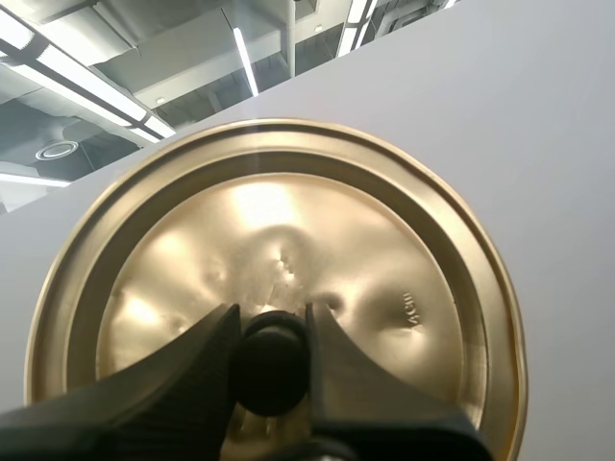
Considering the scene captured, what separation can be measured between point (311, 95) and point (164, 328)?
23.7 centimetres

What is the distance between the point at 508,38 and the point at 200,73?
7.899 feet

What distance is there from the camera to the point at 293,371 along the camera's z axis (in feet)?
0.365

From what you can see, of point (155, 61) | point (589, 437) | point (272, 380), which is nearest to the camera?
point (272, 380)

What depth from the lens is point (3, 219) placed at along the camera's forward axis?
12.32 inches

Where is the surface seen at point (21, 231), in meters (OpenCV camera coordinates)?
(-0.241, 0.006, 0.308)

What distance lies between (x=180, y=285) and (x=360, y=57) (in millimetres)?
272

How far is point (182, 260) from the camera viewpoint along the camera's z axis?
0.469ft

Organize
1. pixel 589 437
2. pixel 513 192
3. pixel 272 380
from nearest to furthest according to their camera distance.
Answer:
pixel 272 380
pixel 589 437
pixel 513 192

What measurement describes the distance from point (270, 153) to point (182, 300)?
0.065 meters

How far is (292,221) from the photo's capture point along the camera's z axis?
5.65 inches

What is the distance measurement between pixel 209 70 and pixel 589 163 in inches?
98.68

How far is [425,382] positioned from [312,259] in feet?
0.194

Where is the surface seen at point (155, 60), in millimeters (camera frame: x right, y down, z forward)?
(-890, -931, 2108)

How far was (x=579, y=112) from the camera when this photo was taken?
30.0 cm

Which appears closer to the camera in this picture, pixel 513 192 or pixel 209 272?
pixel 209 272

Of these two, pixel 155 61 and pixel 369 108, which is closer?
pixel 369 108

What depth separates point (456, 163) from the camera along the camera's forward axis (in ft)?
0.965

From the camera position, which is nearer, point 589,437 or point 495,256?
point 495,256

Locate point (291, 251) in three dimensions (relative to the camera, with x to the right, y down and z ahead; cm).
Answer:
(-0.8, 1.0, 14.2)

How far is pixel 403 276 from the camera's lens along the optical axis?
13.9 cm

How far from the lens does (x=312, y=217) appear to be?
144mm

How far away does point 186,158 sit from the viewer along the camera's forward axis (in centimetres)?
14.1
